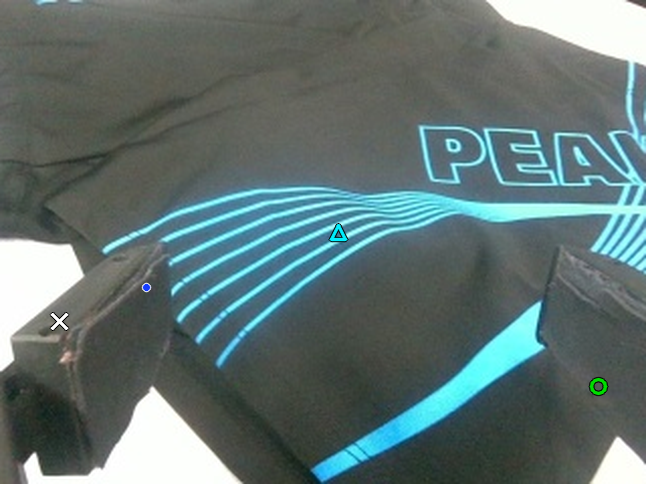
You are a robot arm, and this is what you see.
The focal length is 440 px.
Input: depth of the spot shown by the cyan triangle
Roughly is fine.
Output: 0.17 meters
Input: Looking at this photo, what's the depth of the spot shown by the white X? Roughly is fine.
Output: 0.06 meters
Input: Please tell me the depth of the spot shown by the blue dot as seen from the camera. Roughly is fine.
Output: 0.08 meters
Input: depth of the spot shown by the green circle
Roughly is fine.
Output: 0.08 meters
